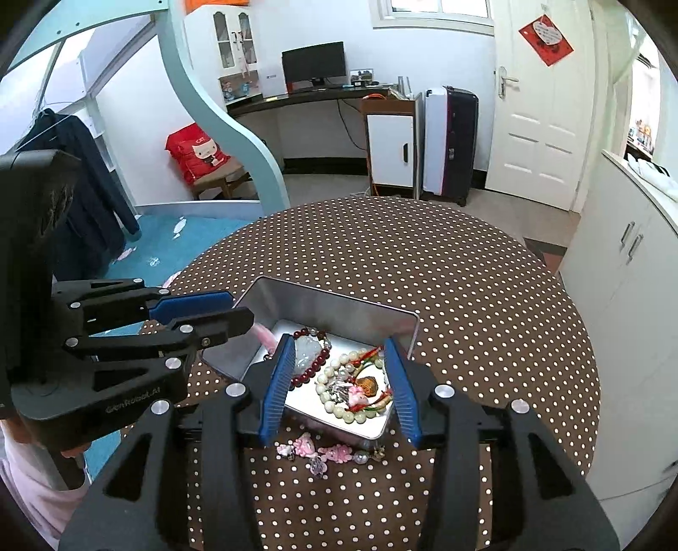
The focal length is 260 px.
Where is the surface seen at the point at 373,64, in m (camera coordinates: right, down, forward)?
(0.254, -1.570, 1.454)

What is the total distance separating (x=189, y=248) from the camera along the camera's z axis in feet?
2.87

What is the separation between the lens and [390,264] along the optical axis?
31.7cm

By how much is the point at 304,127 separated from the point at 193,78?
1.65 meters

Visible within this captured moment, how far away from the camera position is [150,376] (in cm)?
7.1

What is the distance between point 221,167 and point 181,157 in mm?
308

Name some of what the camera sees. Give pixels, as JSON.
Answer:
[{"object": "pale bead bracelet", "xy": [335, 403]}]

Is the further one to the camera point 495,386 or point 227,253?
point 227,253

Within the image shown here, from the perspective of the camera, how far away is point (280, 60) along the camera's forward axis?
1542 mm

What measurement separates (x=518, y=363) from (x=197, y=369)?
12.93 inches

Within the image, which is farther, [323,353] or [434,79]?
[434,79]

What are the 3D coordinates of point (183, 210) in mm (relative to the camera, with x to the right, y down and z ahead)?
(-728, -309, 1044)

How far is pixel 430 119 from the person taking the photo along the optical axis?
1287 millimetres

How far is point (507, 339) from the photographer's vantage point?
0.22 m

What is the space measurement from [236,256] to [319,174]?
210.0 centimetres

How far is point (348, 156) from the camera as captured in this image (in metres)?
2.13

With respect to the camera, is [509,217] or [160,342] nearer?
[160,342]

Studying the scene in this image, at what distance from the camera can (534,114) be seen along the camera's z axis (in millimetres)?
1187
